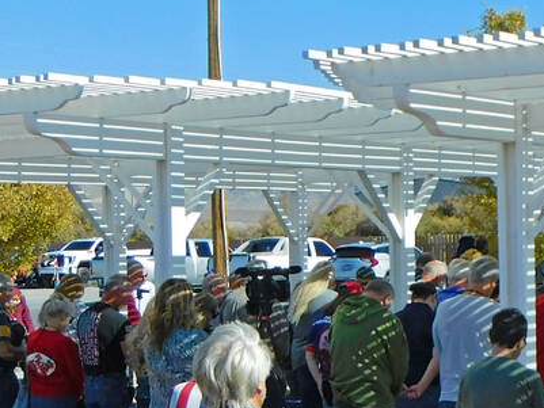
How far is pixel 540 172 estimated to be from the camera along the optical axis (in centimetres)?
1149

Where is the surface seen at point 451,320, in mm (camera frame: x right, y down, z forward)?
(974, 633, 7136)

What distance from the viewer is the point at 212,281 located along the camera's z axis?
9.45 metres

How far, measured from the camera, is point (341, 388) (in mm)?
7216

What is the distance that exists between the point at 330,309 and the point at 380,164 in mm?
7363

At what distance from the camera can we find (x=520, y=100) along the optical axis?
9.17m

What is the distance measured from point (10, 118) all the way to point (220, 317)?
2.99m

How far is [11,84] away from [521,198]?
3828 mm

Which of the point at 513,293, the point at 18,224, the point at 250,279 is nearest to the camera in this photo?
the point at 513,293

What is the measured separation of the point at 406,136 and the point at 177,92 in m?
4.78

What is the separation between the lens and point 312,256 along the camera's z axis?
31.7m

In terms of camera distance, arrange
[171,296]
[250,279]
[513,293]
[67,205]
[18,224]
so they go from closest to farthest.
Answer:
[171,296] → [513,293] → [250,279] → [18,224] → [67,205]

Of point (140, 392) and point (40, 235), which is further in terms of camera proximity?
point (40, 235)

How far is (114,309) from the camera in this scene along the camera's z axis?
8237 millimetres

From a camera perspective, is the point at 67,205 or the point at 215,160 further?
the point at 67,205

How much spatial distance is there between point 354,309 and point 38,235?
13.1 meters

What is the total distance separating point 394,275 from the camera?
54.9ft

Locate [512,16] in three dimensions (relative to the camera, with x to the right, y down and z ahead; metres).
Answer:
(4.00, -3.12, 21.68)

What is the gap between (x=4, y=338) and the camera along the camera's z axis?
330 inches

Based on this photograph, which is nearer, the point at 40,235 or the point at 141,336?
the point at 141,336

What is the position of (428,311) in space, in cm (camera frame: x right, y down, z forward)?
(94, 64, 791)

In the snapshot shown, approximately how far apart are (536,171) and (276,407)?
3467 millimetres

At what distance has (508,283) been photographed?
871 cm
